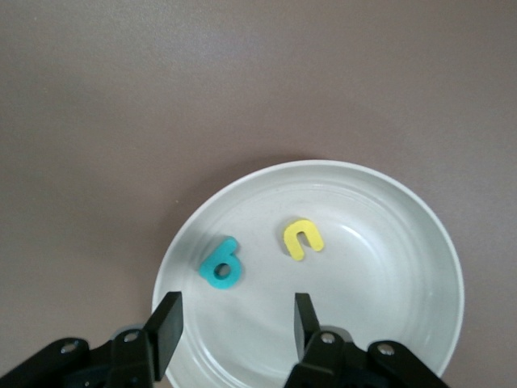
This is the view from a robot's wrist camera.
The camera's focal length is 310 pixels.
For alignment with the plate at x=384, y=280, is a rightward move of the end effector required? Yes.
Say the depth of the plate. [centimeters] 21.6
